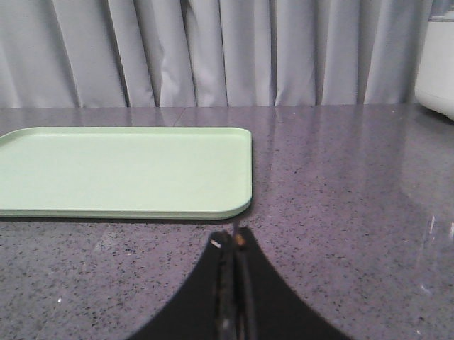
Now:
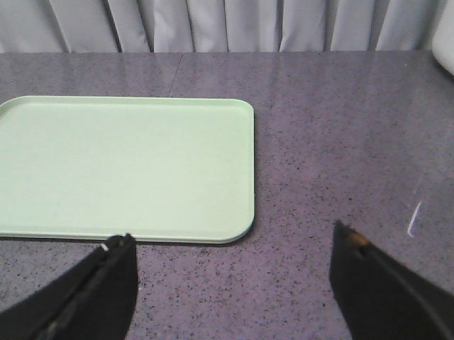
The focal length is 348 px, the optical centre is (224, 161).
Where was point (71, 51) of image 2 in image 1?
[82, 106]
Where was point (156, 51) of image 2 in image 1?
[161, 106]
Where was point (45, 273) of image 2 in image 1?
[29, 244]
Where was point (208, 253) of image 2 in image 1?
[203, 228]
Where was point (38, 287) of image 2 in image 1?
[20, 253]
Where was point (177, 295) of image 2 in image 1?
[169, 259]
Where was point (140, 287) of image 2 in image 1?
[129, 253]
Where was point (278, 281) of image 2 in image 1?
[277, 248]
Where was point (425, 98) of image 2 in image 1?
[414, 130]
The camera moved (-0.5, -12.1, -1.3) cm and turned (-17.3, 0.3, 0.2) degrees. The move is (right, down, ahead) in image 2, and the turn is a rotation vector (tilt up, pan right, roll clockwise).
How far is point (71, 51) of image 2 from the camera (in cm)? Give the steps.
In image 1: (82, 106)
Lens distortion: small
Corrected for the turn = (82, 106) rotated by (17.3, -0.3, -0.2) degrees = (65, -11)
Parallax in y = -11 - 51 = -62 px
Pixels from centre = -11 - 161 = -172 px
Depth = (focal length × move down - pixels from centre × move ahead) / parallax = (348 × (-12.1) - (-172) × (-1.3)) / (-62) = (-4210.8 - 223.6) / (-62) = -4434.4 / (-62) = 71.5 cm
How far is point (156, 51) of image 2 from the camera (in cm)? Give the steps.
In image 1: (161, 106)
Lens distortion: small
Corrected for the turn = (161, 106) rotated by (17.3, -0.3, -0.2) degrees = (152, -11)
Parallax in y = -11 - 51 = -62 px
Pixels from centre = -11 - 161 = -172 px
Depth = (focal length × move down - pixels from centre × move ahead) / parallax = (348 × (-12.1) - (-172) × (-1.3)) / (-62) = (-4210.8 - 223.6) / (-62) = -4434.4 / (-62) = 71.5 cm
